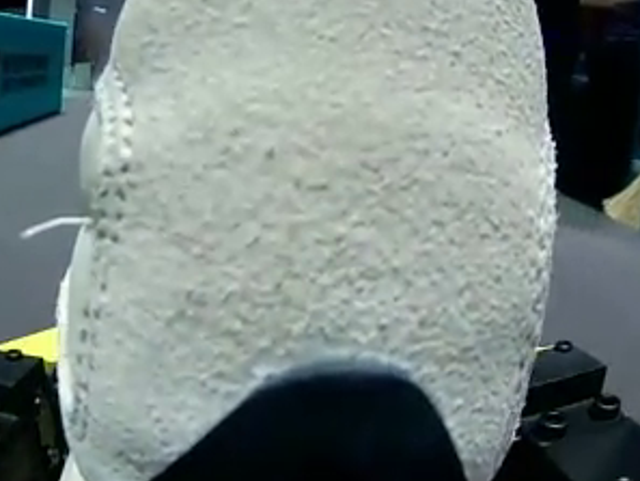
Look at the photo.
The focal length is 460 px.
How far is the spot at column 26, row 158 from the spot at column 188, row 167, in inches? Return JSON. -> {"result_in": 15.7}
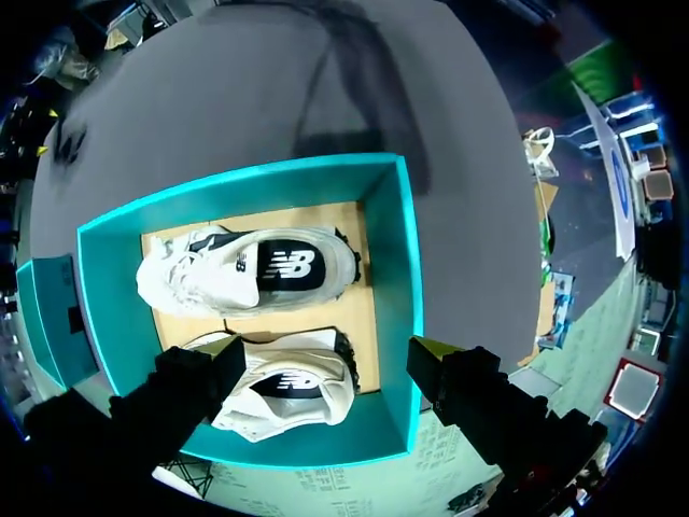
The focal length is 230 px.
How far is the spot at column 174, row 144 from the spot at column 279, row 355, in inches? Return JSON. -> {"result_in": 14.2}
